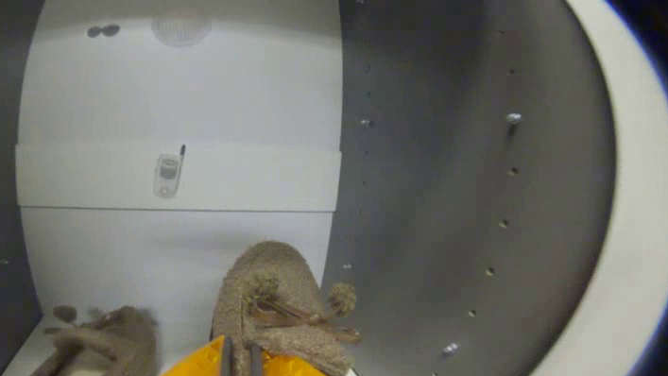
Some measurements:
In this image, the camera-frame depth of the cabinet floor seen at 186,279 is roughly 28.2 cm.
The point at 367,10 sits 27.3 cm from the camera.
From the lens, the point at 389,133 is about 25.6 cm away.
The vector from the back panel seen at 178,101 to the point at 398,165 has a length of 21.2 cm.
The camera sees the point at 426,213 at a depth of 20.9 cm.
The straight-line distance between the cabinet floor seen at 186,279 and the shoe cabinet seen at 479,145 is 29.8 cm.
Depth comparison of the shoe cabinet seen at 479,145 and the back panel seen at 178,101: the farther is the back panel.
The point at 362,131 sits 29.6 cm from the camera.
